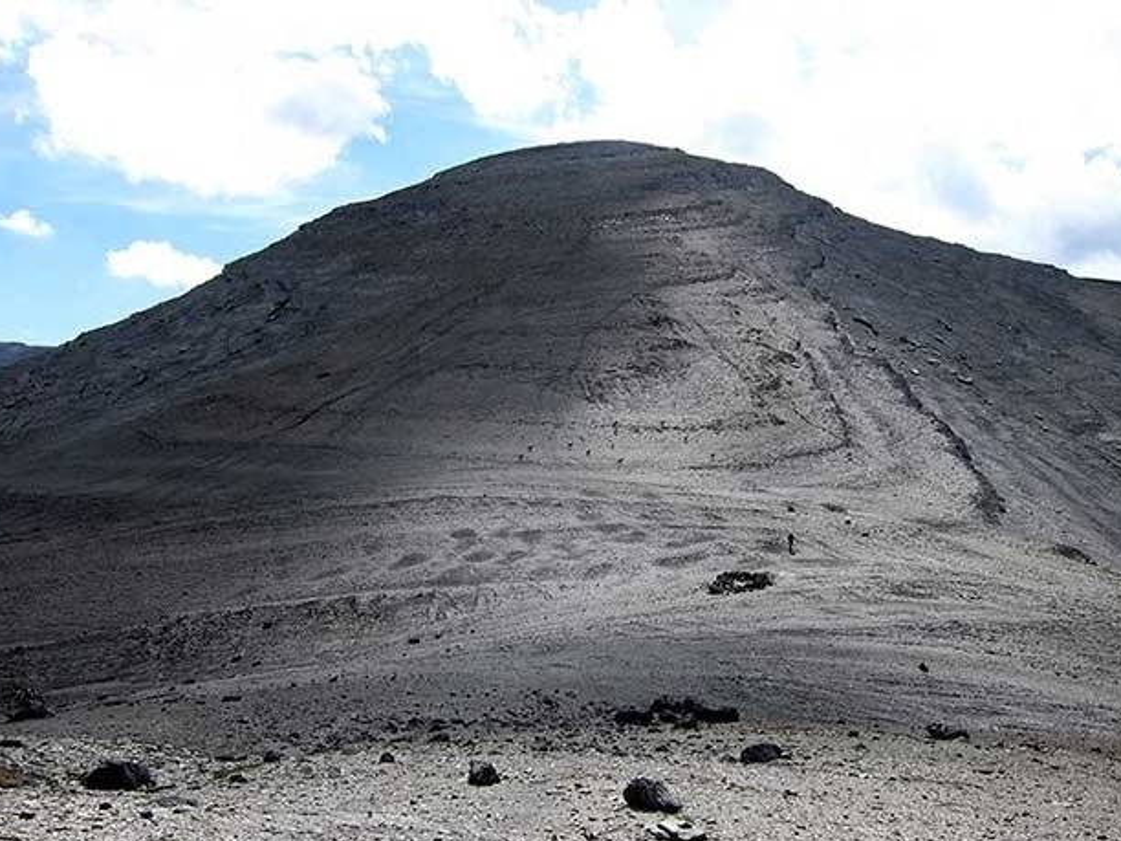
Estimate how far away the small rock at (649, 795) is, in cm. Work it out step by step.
Edges: (623, 799), (681, 803)
Real size ~ 37.1 cm
Apparent size = sqrt((681 - 623)**2 + (803 - 799)**2) = 58 px
Focal length ~ 1260 px
Depth = focal length * real size / apparent size = 1260 * 37.1 / 58 = 806.0 cm
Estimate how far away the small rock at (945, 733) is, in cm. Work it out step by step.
Edges: (925, 731), (969, 733)
Real size ~ 38.5 cm
Apparent size = sqrt((969 - 925)**2 + (733 - 731)**2) = 44 px
Depth = focal length * real size / apparent size = 1260 * 38.5 / 44 = 1102.5 cm
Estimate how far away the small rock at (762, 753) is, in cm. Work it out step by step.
Edges: (738, 755), (785, 753)
Real size ~ 36.1 cm
Apparent size = sqrt((785 - 738)**2 + (755 - 753)**2) = 47 px
Depth = focal length * real size / apparent size = 1260 * 36.1 / 47 = 967.8 cm
